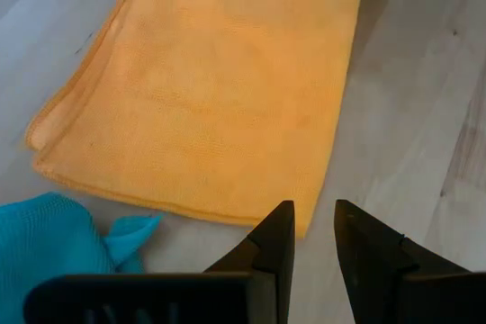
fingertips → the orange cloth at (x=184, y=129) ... 14.4 cm
